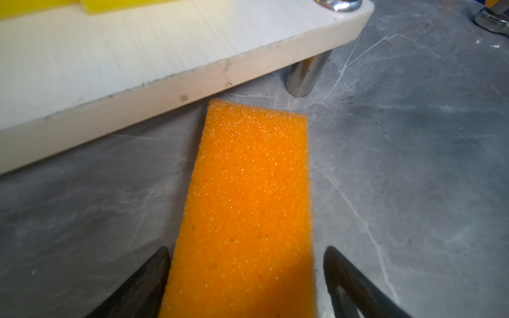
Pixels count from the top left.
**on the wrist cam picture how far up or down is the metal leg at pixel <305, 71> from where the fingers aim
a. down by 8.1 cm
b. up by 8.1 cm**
b

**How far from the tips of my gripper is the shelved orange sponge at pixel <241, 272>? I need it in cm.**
1.1 cm

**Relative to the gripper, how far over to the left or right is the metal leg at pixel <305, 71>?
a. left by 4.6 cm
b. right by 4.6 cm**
b

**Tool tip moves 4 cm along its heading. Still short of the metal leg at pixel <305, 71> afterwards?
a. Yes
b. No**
a

